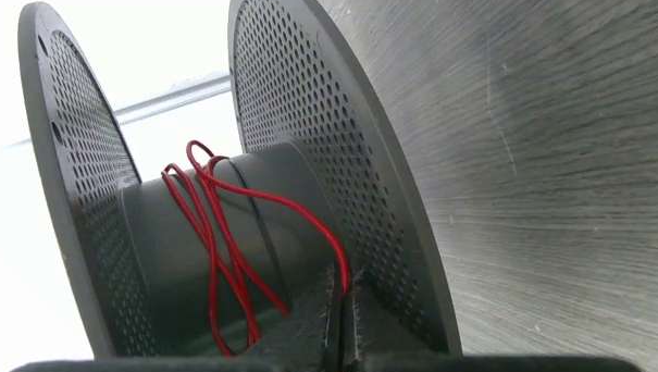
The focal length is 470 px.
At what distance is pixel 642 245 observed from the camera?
0.456ft

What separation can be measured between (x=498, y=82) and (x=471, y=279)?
0.13 meters

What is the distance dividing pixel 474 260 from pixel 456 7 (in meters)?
0.13

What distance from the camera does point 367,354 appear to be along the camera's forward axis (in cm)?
7.8

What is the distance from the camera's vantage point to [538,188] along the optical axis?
0.18 metres

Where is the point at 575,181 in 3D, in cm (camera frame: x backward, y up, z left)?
(-15.8, 0.2, -8.5)

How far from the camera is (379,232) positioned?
0.12 m

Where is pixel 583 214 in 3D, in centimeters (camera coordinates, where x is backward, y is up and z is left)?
(-16.0, -1.0, -9.0)

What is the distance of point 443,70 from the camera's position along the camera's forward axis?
0.22 metres

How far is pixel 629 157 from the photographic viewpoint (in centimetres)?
13.3

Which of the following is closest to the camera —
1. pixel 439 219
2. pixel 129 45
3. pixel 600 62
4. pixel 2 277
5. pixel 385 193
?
pixel 385 193

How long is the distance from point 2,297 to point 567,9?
833 mm

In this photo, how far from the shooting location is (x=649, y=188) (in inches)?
5.10

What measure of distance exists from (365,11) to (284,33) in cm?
16.3

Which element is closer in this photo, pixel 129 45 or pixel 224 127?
pixel 129 45

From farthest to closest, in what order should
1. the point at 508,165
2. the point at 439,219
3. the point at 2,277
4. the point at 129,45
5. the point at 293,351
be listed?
the point at 2,277, the point at 129,45, the point at 439,219, the point at 508,165, the point at 293,351

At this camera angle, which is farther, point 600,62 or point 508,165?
point 508,165

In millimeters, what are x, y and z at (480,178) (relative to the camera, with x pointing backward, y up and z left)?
(-221, 3, -72)

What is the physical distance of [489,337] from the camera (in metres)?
0.28

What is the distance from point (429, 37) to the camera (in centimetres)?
22.1

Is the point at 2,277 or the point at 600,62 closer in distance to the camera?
the point at 600,62

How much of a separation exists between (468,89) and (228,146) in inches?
24.42

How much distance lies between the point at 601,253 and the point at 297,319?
11.8 centimetres
